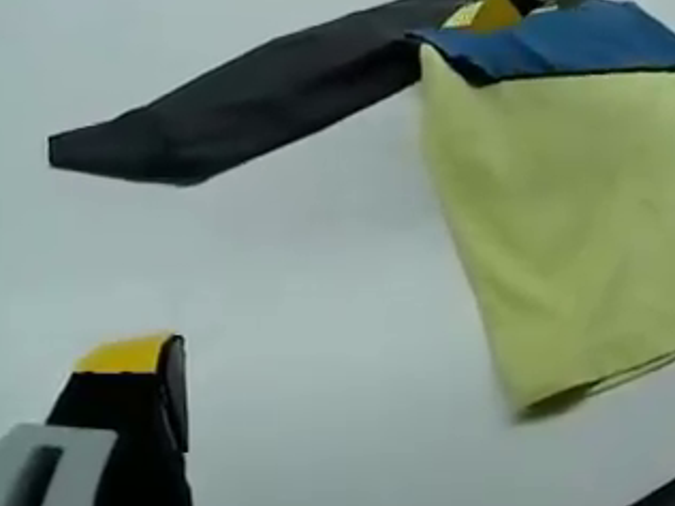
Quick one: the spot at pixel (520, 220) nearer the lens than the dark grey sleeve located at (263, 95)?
Yes
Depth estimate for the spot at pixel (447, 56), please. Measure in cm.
31.9
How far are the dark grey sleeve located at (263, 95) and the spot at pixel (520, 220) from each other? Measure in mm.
205
